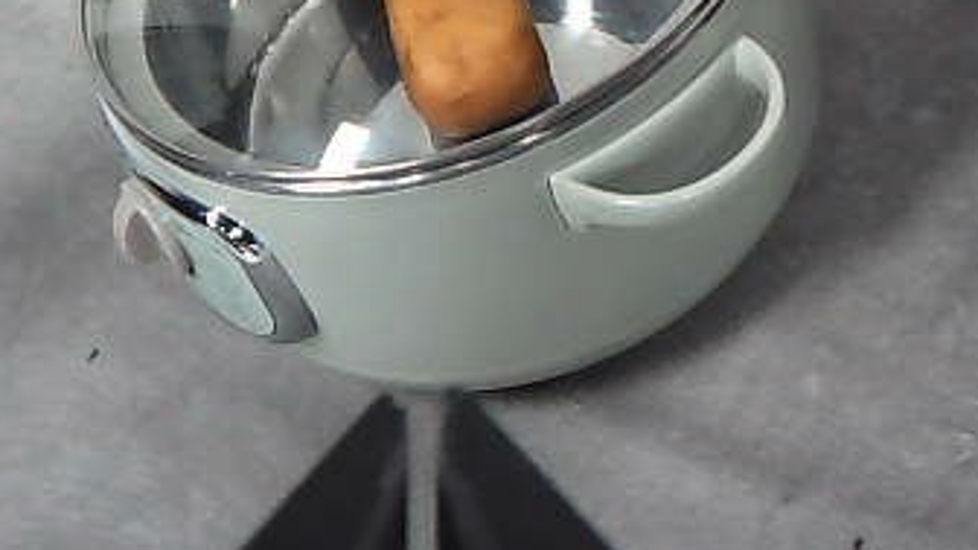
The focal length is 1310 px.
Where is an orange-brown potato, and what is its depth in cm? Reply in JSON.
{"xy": [472, 65], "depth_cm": 44.6}
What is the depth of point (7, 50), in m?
0.681
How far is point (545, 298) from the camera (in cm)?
39.9
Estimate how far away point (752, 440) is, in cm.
42.5
